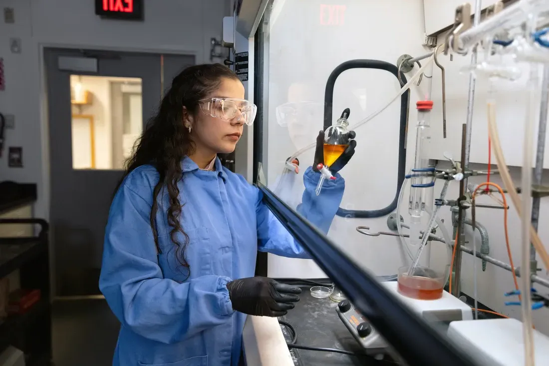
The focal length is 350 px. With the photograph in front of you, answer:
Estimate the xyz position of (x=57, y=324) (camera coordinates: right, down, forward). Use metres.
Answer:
(-1.60, 1.04, 2.56)

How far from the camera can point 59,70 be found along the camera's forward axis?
260 cm

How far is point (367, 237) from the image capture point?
120 cm

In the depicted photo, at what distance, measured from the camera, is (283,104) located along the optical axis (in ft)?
4.36

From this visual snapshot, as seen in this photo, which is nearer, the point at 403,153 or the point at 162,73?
the point at 403,153

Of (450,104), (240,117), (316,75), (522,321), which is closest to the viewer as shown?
(522,321)

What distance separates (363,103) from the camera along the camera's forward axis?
1281 millimetres

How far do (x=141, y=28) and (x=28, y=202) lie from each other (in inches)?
59.8

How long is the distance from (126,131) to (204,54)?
867 millimetres

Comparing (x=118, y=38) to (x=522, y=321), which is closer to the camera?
(x=522, y=321)

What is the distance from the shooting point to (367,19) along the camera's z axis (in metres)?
1.22

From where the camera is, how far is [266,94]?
1.40 metres

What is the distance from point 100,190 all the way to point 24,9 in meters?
1.37

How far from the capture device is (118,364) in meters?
1.00

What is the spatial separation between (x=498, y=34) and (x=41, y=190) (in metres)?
2.99

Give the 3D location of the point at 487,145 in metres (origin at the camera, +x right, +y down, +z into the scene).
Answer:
(0.30, -0.05, 0.49)

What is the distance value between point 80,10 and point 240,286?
262cm

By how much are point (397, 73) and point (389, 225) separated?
0.54 metres

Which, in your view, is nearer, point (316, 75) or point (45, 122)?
point (316, 75)

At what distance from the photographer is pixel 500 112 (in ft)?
1.23

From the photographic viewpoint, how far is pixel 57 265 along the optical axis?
2.72 meters

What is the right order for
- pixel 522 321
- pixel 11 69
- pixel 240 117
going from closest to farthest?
pixel 522 321 < pixel 240 117 < pixel 11 69

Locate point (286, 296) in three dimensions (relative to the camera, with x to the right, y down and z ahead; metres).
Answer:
(0.03, 0.25, 0.78)
